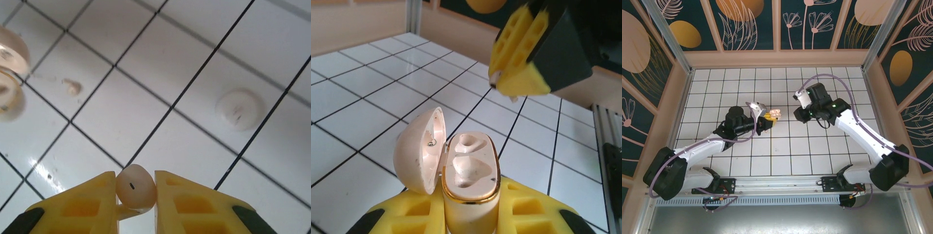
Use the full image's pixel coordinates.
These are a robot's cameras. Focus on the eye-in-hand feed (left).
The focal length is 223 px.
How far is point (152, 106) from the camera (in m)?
0.29
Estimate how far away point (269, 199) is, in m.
0.25
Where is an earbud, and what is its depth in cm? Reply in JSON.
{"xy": [135, 185], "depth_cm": 8.2}
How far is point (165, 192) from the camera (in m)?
0.07
